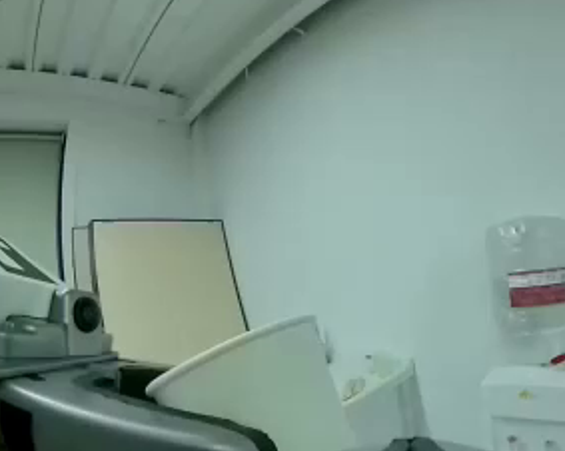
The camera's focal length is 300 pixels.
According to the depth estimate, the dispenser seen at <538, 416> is 1.6 ft from the camera.
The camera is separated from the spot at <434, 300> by 3.4 ft.
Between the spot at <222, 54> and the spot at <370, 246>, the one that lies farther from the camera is the spot at <222, 54>.
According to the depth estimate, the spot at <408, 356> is 3.7 ft from the camera.
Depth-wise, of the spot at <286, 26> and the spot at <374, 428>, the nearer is the spot at <374, 428>.
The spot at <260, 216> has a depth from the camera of 6.6 ft.
